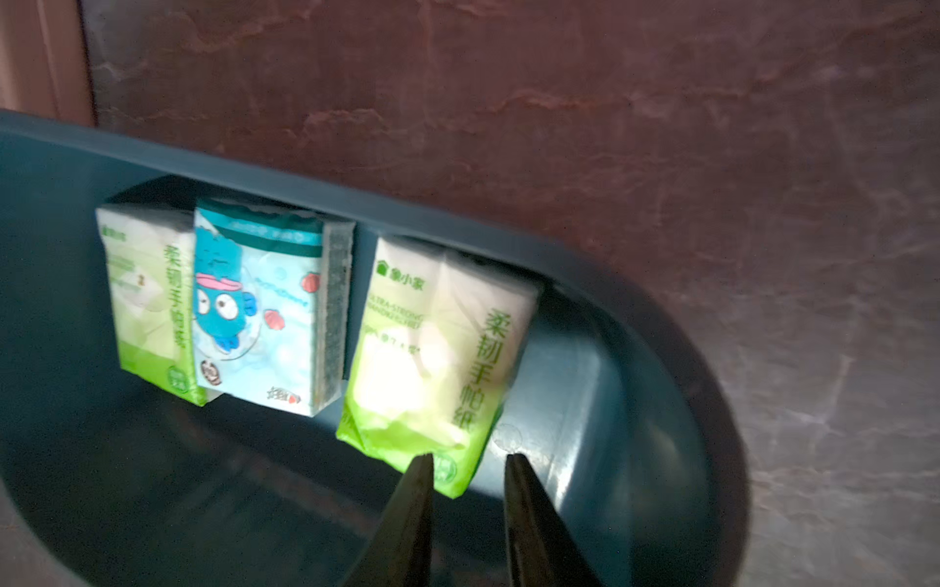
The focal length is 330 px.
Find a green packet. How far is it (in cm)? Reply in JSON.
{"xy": [448, 310], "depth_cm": 10.1}
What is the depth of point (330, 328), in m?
0.13
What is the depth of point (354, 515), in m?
0.16
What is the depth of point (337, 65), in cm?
12.9
